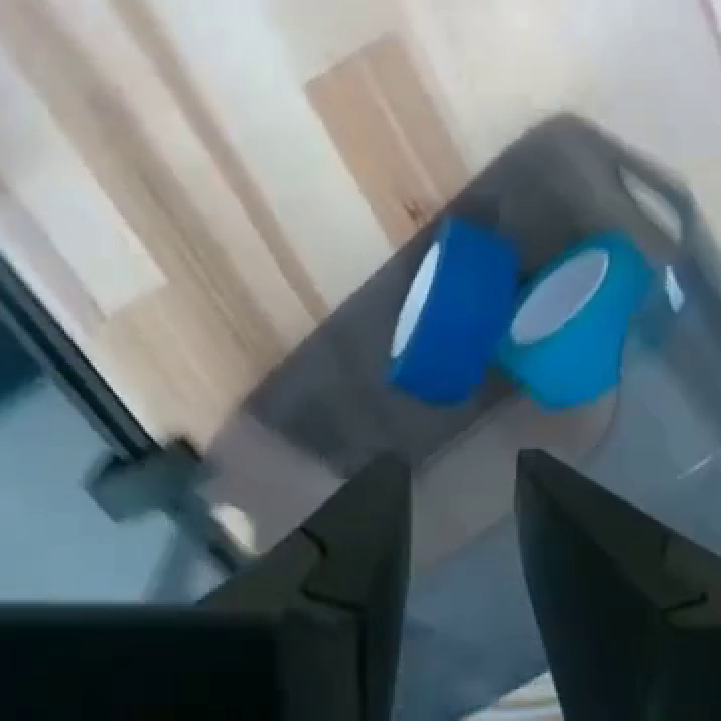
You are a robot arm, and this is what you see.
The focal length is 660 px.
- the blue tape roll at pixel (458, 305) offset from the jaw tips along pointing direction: 10.8 cm.
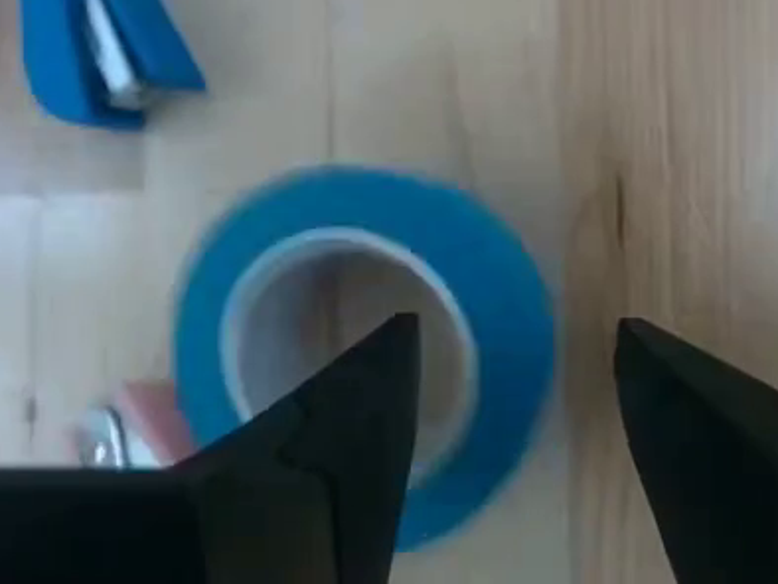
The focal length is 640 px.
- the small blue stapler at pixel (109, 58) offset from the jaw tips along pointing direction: 2.9 cm.
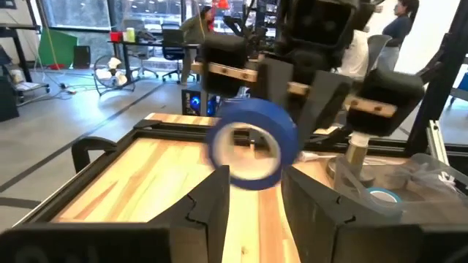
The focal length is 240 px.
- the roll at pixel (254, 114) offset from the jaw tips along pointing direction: 3.6 cm.
